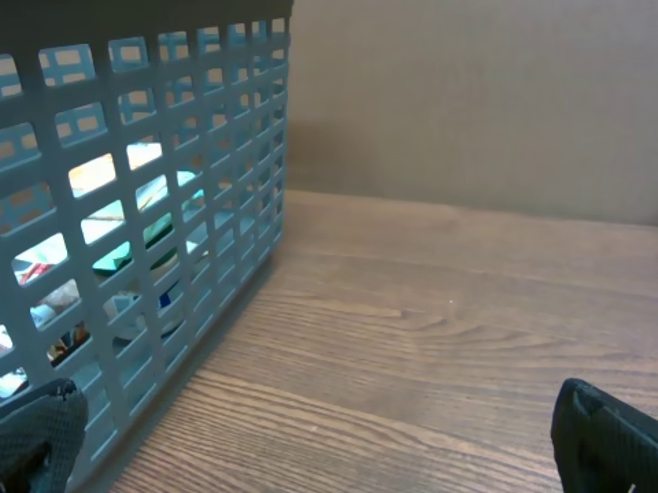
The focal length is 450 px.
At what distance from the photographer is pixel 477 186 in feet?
1.953

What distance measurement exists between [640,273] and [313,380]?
0.352m

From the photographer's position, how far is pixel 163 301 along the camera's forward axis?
287 millimetres

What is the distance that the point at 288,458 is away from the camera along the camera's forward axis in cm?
27.2

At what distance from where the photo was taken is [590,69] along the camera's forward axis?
1.621ft

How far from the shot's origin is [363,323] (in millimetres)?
387

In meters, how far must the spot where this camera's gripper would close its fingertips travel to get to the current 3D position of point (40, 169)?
0.140

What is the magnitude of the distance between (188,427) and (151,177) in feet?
0.556

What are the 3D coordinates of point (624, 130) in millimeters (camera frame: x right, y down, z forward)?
(333, -131, 511)

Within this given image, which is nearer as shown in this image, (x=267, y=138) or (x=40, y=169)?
(x=40, y=169)

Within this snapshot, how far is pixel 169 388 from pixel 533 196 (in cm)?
48.7

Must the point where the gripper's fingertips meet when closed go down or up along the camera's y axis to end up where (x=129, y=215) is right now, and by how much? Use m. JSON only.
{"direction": "up", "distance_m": 0.049}

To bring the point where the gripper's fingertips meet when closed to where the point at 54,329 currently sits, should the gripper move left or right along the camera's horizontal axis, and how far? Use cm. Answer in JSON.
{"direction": "left", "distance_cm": 11.4}

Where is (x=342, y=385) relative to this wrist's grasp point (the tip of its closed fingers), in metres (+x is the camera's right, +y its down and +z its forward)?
(0.014, 0.067, 0.230)

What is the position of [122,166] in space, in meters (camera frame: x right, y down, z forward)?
(-0.097, -0.038, 0.206)

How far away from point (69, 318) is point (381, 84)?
0.487m

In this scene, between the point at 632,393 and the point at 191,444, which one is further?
the point at 632,393

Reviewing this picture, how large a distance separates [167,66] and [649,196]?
1.826 ft

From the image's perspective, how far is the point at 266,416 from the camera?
0.300m

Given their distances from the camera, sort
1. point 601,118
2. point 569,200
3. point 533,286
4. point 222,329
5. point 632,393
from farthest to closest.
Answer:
point 569,200 > point 601,118 > point 533,286 > point 222,329 > point 632,393

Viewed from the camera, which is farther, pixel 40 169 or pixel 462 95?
pixel 462 95

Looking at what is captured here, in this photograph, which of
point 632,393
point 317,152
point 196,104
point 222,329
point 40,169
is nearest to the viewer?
point 40,169

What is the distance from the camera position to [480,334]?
1.219 ft

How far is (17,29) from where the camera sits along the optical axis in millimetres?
144

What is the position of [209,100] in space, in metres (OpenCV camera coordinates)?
(-0.071, -0.087, 0.261)

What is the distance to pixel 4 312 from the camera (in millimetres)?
163

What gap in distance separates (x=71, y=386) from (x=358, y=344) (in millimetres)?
290
